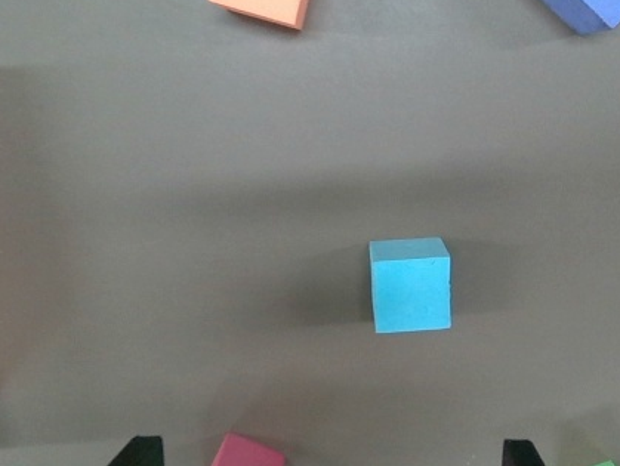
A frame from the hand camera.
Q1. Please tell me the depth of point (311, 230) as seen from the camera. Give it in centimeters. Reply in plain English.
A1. Along the camera's viewing axis, point (311, 230) is 49.0 centimeters out.

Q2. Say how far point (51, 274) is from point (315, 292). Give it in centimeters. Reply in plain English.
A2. The Euclidean distance from point (51, 274) to point (315, 292) measures 22.6 centimeters.

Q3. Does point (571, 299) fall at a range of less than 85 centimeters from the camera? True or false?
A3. True

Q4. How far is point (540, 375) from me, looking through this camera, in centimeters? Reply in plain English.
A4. The z-distance from the camera to point (540, 375) is 51.6 centimeters.

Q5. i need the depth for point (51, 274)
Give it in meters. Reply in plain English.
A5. In this image, the depth of point (51, 274) is roughly 0.513 meters.

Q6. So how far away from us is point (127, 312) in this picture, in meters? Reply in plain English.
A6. The camera sees point (127, 312) at a depth of 0.519 meters.

